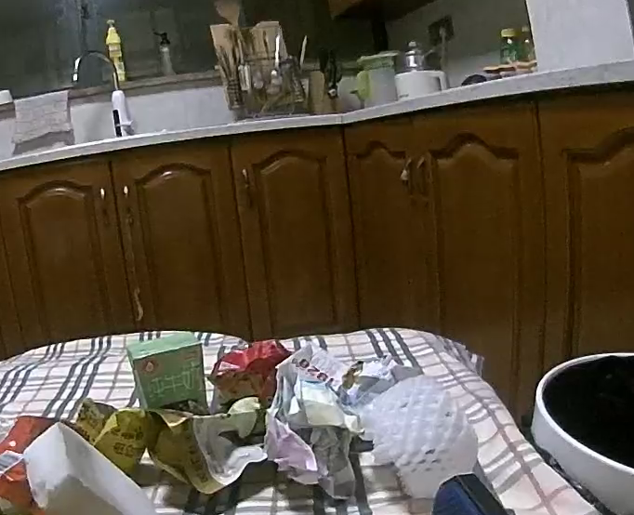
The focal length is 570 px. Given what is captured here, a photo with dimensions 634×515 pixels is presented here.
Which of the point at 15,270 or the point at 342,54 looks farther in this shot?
the point at 342,54

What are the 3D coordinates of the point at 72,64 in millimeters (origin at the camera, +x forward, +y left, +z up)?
(2105, 963, 817)

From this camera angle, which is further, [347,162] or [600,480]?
[347,162]

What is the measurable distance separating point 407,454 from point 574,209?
2.303 feet

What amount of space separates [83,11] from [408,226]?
5.424ft

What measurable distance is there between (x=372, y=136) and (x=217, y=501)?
4.439 ft

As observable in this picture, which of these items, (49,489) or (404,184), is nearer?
(49,489)

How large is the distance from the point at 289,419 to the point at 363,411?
46 mm

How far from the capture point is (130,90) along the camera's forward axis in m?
2.03

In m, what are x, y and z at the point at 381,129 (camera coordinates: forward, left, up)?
(1.519, -0.182, 0.342)

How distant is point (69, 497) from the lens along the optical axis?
22.4cm

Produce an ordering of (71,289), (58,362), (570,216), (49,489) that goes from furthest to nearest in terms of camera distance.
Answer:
1. (71,289)
2. (570,216)
3. (58,362)
4. (49,489)

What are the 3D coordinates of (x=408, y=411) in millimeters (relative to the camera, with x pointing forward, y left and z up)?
(315, -54, -85)

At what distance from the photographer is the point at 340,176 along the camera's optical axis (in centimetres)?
178.4

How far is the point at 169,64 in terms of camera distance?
7.044 feet

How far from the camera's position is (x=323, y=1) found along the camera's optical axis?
2393 mm

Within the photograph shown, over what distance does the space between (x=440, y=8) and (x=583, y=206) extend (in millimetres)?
1502

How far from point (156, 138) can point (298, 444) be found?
1.44 metres

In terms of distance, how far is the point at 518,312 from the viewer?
105.6 cm

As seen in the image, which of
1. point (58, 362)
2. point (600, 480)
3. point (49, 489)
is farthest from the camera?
point (58, 362)

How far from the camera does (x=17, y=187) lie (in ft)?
4.92

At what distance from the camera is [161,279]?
5.433ft

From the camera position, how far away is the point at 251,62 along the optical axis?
202.4cm
